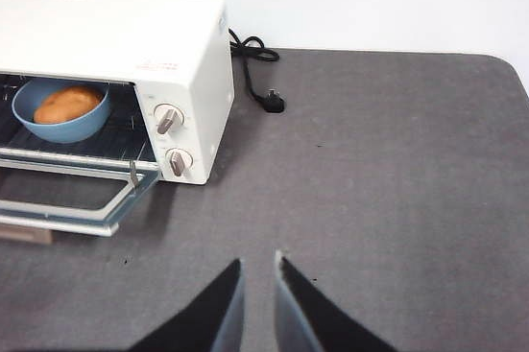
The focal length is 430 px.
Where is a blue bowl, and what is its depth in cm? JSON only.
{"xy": [74, 130], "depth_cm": 57.6}
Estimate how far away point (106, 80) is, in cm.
49.3
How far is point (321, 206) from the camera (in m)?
0.626
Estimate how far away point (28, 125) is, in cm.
57.1
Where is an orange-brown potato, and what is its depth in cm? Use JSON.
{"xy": [67, 104], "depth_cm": 57.2}
